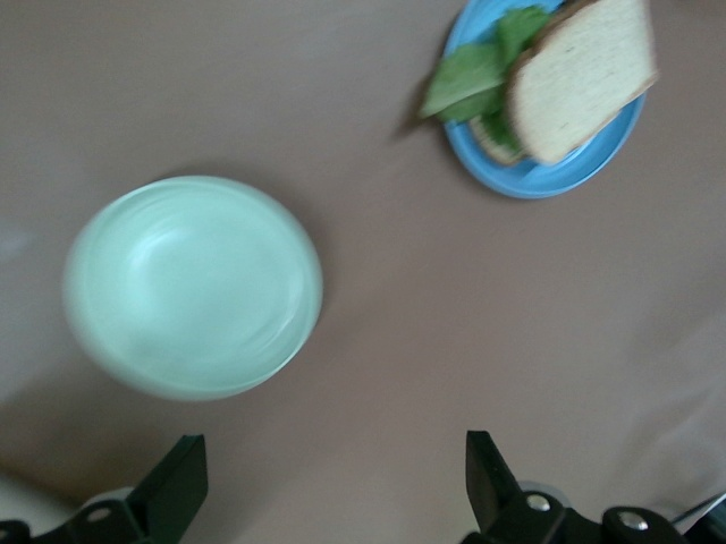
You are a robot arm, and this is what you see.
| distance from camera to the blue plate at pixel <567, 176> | 0.432 meters |
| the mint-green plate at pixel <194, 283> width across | 0.229 meters |
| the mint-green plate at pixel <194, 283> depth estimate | 0.395 meters |
